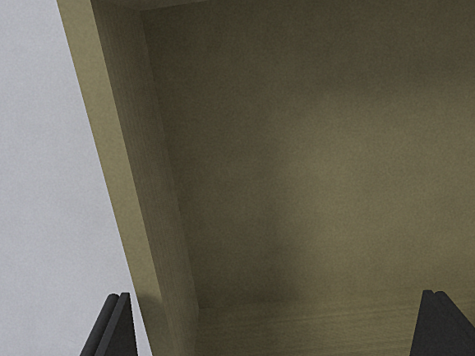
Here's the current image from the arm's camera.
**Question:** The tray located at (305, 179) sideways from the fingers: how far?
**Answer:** 1.4cm right

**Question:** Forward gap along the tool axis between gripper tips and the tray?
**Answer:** 4.9cm

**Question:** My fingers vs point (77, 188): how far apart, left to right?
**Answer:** 6.4cm left

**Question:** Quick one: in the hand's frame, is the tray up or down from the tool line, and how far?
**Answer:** 2.2cm up

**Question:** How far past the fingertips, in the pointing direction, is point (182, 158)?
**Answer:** 4.9cm

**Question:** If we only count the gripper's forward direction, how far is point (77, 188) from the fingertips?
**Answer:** 5.2cm

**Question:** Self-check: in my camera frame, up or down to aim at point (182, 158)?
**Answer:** up

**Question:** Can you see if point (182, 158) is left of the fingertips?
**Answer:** yes

